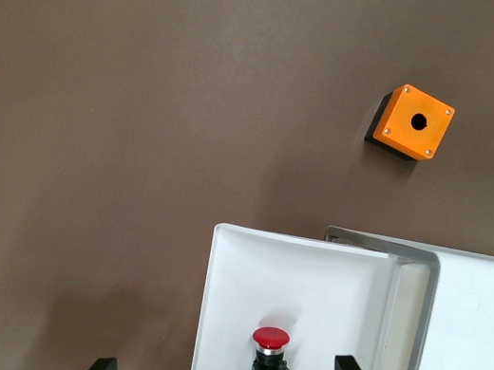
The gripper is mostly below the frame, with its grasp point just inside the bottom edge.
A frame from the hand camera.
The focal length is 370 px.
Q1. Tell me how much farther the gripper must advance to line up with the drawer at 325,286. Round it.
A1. 24 centimeters

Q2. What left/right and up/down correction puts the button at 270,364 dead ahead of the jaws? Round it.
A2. right: 3 centimeters; down: 10 centimeters

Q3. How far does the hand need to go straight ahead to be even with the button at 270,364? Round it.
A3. 20 centimeters

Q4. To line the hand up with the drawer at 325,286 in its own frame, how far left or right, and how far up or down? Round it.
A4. right: 10 centimeters; down: 3 centimeters

